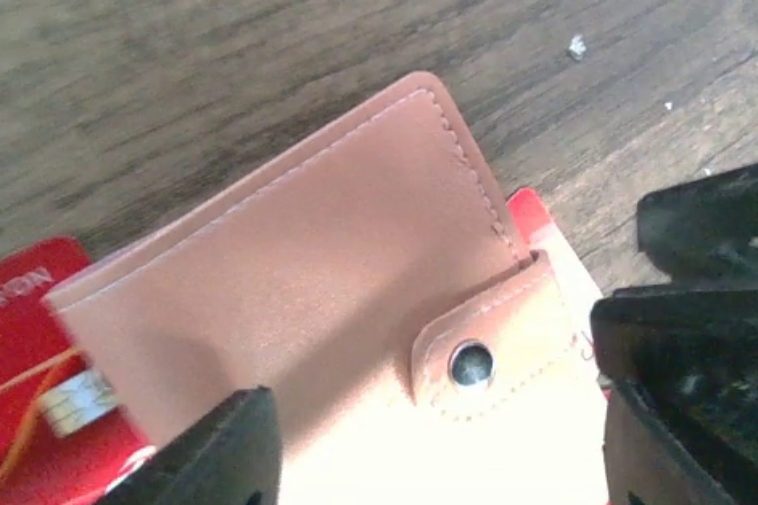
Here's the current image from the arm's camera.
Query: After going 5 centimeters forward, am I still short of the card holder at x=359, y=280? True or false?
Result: false
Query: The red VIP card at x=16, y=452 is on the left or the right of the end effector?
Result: left
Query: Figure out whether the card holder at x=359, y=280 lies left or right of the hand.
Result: left
